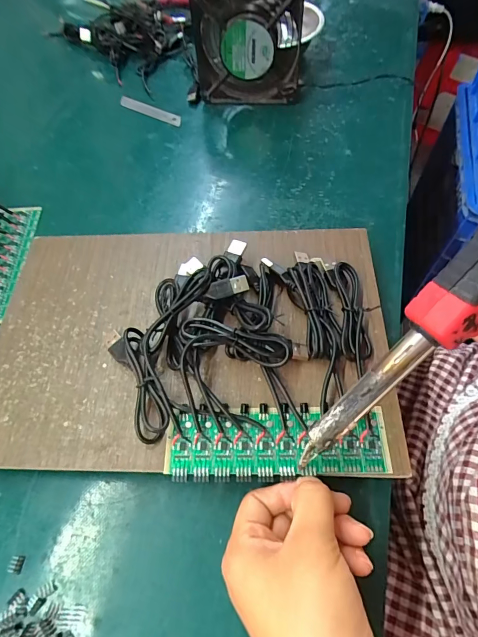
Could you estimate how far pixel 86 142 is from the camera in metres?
0.46

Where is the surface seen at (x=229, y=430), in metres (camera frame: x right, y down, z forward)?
(-0.006, 0.074, 0.254)

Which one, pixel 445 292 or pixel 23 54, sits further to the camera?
pixel 23 54

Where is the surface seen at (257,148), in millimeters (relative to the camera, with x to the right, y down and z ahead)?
(22, -198, 448)

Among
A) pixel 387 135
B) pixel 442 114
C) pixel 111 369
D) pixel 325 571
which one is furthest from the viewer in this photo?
pixel 442 114

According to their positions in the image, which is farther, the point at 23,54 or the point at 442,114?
the point at 442,114

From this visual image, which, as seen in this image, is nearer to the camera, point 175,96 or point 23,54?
point 175,96

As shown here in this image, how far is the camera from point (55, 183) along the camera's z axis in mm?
430

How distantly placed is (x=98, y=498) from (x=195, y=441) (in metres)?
0.09

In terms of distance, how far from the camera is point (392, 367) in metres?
0.21

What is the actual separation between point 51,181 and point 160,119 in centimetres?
15.3

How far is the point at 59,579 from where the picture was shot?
247mm

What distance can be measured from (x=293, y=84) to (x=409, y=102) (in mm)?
145

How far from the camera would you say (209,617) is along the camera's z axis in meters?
0.23

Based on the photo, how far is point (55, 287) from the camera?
32.3 centimetres

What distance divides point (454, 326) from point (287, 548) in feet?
0.45

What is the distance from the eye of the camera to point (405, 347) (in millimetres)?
206

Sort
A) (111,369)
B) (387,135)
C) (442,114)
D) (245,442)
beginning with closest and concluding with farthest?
(245,442) → (111,369) → (387,135) → (442,114)

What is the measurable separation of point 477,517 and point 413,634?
0.13 m

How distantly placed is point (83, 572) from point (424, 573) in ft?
0.87

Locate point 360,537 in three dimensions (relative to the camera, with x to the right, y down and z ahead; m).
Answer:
(0.066, 0.118, 0.208)

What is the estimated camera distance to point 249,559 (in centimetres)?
19.7

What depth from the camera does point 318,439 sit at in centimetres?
21.9
